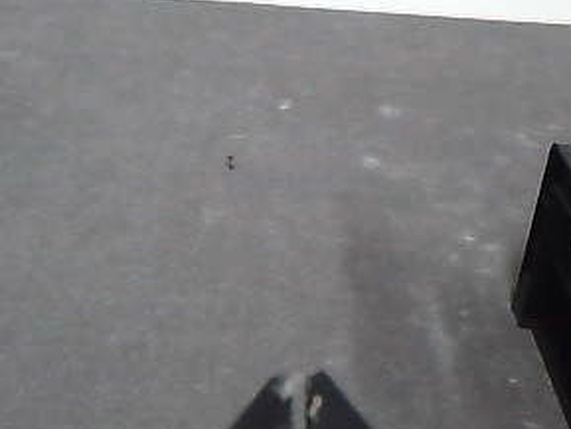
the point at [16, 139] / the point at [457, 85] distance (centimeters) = 28.7
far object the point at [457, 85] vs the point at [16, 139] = point at [457, 85]
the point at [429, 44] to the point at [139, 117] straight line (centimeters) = 25.0
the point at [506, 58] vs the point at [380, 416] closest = point at [380, 416]
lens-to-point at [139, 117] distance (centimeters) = 52.7
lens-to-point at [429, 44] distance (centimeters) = 66.8
